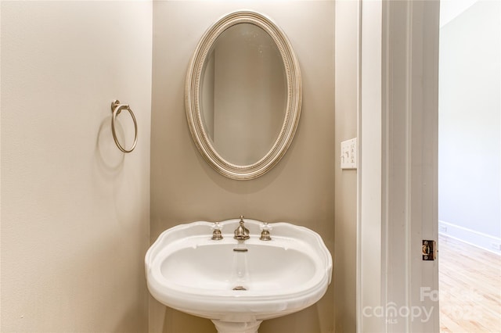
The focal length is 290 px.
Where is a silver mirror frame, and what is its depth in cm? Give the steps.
Location: (196, 97)
Edge pixels: (241, 178), (244, 11)
Size in pixels = sqrt((244 - 241)**2 + (178 - 11)**2) = 167 px
Actual size ~ 75.8 cm
Distance = focal length * actual size / size in pixels = 290 * 75.8 / 167 = 131.6 cm
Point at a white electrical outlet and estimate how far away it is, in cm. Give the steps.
Location: (349, 154)
Edge pixels: (348, 168), (351, 139)
Size in pixels = sqrt((351 - 348)**2 + (168 - 139)**2) = 29 px
Actual size ~ 10.9 cm
Distance = focal length * actual size / size in pixels = 290 * 10.9 / 29 = 109.0 cm
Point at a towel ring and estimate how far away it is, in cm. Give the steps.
Location: (117, 112)
Edge pixels: (117, 100), (129, 152)
Size in pixels = sqrt((129 - 117)**2 + (152 - 100)**2) = 53 px
Actual size ~ 18.8 cm
Distance = focal length * actual size / size in pixels = 290 * 18.8 / 53 = 102.9 cm
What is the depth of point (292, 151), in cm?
131.0
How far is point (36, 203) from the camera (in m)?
0.724
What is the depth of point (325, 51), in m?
1.320
